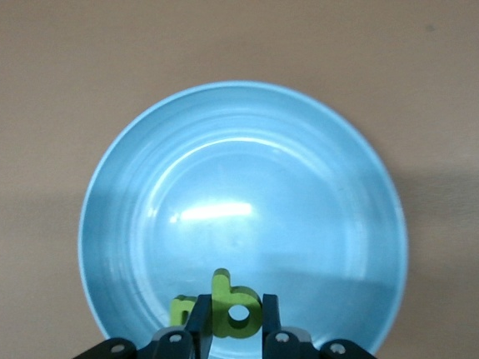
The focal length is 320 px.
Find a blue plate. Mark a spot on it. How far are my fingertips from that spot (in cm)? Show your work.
Where the fingertips would meet: pixel (236, 325), depth ≈ 16.4 cm
Blue plate: pixel (243, 178), depth ≈ 21.2 cm
Forward = object depth − fingertip depth = 21.2 − 16.4 = 4.8 cm
Right of the fingertips ≈ 0.2 cm
Down from the fingertips ≈ -7.9 cm
Straight-line distance = √(forward² + right² + down²) = √(4.8² + 0.2² + (-7.9)²) = 9.2 cm
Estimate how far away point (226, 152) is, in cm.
21.2
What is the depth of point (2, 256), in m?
0.247
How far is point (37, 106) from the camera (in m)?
0.242
